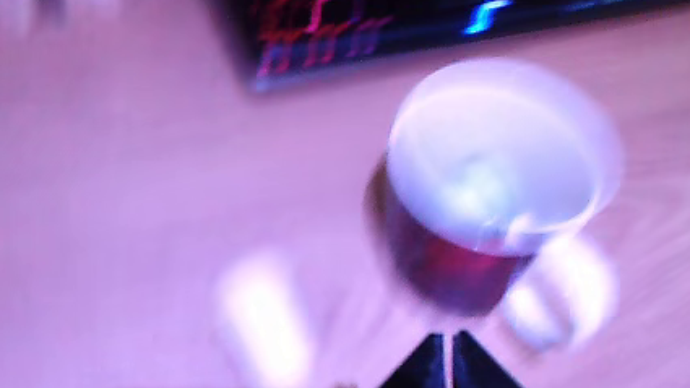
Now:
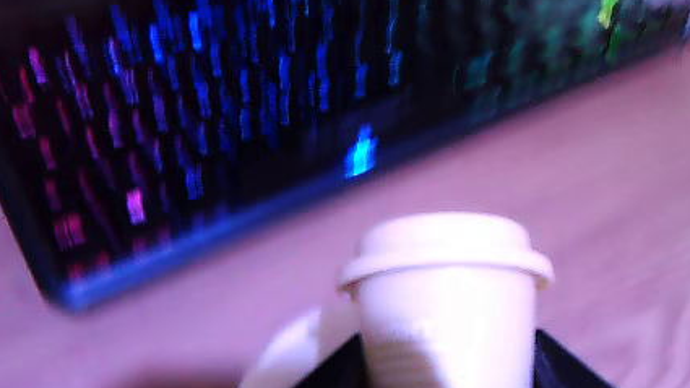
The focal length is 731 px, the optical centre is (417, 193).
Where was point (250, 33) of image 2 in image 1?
out of view
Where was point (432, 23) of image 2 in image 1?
out of view
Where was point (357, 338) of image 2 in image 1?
on the gripper
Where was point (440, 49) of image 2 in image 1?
out of view
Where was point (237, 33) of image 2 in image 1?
out of view
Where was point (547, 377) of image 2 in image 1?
on the gripper
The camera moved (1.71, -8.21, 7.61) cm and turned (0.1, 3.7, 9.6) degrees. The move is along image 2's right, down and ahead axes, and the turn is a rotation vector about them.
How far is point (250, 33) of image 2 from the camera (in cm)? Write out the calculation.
In image 1: out of view, so can't triangulate
Depth by eye ≈ 33.0 cm
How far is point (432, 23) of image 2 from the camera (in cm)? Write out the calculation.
In image 1: out of view, so can't triangulate
Depth by eye ≈ 35.4 cm
